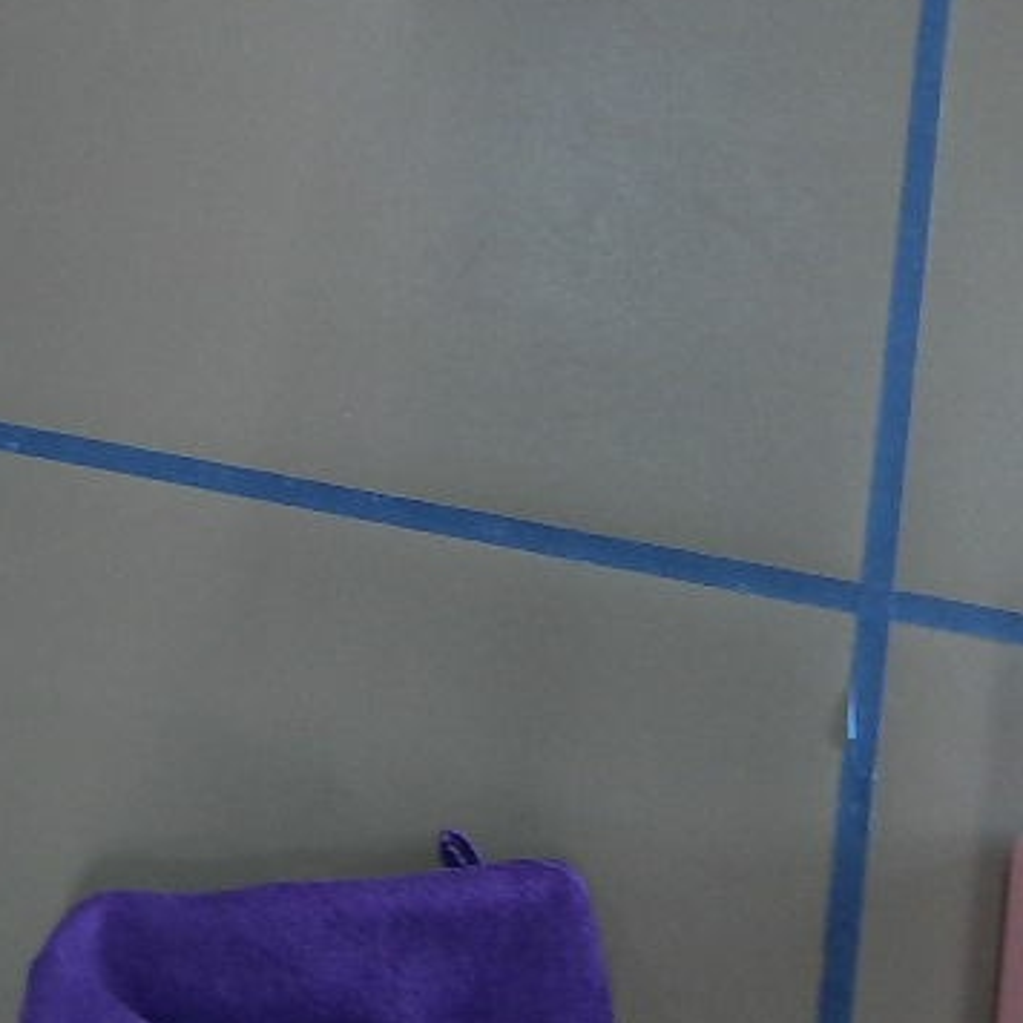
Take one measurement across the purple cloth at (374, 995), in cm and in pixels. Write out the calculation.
Real size ≈ 16.3 cm
Edges: (30, 995), (607, 995)
Size in the image = 607 − 30 = 577 px
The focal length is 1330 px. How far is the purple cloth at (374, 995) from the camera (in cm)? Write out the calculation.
Depth = focal length × real size ÷ size in the image = 1330 × 16.3 ÷ 577 = 37.6 cm
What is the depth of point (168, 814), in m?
0.419
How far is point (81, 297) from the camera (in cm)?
47.9
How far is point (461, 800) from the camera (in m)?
0.413
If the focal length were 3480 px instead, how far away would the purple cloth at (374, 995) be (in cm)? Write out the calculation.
Depth = focal length × real size ÷ size in the image = 3480 × 16.3 ÷ 577 = 98.3 cm
